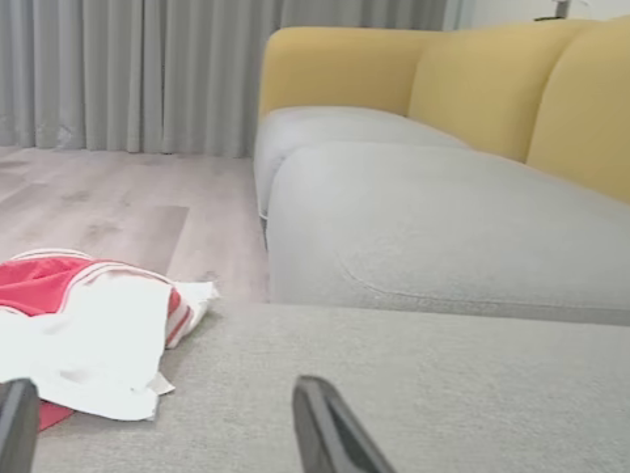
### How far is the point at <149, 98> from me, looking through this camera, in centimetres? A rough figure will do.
378 centimetres.

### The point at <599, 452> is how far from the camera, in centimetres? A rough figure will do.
32 centimetres.

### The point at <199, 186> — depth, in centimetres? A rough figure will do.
291 centimetres.

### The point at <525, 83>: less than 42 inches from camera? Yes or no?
No.

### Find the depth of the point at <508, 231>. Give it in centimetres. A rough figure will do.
84 centimetres.

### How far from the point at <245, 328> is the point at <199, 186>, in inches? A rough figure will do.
100 inches.

